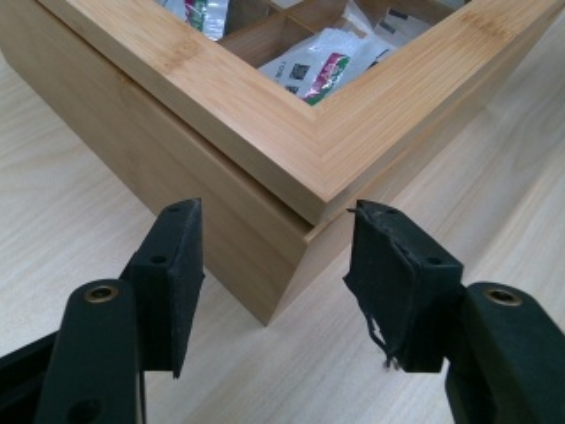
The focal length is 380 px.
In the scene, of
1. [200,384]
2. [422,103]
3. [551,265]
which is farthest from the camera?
[551,265]

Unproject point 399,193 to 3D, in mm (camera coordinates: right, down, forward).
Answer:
(65, -10, 220)

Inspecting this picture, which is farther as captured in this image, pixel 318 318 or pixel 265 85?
pixel 318 318

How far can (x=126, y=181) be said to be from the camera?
0.611 ft

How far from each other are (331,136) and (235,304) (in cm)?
9.4

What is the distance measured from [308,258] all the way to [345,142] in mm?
38

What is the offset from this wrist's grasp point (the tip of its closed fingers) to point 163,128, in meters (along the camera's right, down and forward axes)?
(-0.039, -0.036, 0.011)

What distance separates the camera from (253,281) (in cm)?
14.5

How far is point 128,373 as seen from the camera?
50 millimetres

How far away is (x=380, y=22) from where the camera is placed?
20.7 cm

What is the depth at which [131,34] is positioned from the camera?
0.12 m

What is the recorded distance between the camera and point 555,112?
11.54 inches

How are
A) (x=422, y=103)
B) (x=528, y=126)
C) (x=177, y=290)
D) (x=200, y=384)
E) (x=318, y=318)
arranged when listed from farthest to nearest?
(x=528, y=126) > (x=318, y=318) > (x=200, y=384) > (x=422, y=103) > (x=177, y=290)

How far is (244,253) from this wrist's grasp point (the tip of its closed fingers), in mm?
27

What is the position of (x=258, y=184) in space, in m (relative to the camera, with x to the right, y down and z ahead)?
(-0.007, -0.008, 0.111)

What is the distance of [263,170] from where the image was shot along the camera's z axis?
101 millimetres

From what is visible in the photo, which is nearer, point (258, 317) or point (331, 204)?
point (331, 204)

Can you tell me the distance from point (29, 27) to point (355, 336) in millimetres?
200

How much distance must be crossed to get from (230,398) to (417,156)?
0.412ft

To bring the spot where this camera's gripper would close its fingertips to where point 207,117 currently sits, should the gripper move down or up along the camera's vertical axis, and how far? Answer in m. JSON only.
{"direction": "up", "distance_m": 0.034}

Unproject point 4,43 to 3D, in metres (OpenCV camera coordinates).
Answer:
(-0.160, -0.097, 0.205)

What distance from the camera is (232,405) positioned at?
0.476 feet

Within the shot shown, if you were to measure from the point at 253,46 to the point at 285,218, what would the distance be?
0.09 m

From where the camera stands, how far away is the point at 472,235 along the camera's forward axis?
21.4 centimetres

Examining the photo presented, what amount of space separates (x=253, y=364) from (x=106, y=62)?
127 millimetres

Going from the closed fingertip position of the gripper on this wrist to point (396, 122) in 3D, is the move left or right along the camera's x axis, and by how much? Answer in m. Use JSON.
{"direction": "right", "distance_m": 0.033}

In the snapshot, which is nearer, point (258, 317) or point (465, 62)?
point (465, 62)
